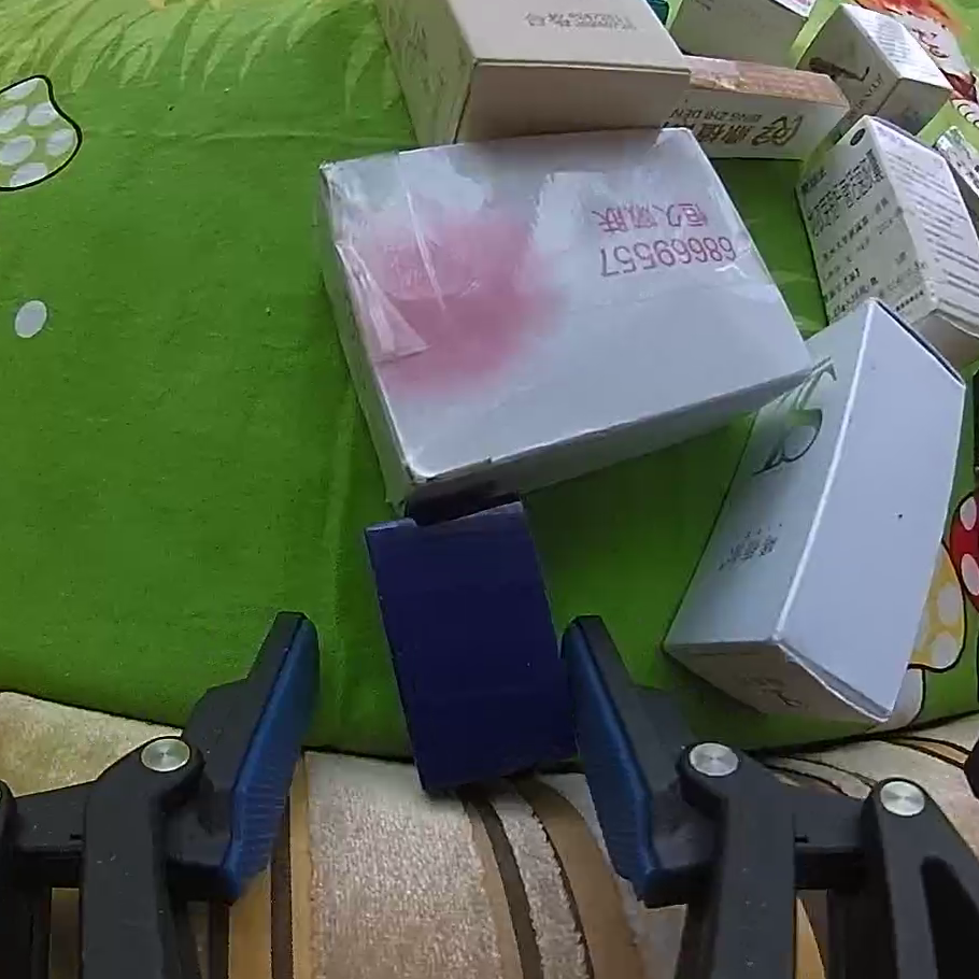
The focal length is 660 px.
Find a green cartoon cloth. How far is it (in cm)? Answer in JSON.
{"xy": [72, 378], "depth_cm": 13.3}
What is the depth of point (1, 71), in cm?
15.5
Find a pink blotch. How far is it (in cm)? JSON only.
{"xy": [545, 313], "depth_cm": 11.4}
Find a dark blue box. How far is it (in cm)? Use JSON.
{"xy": [470, 638], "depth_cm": 10.8}
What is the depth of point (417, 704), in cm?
10.6
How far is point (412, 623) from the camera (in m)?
0.11
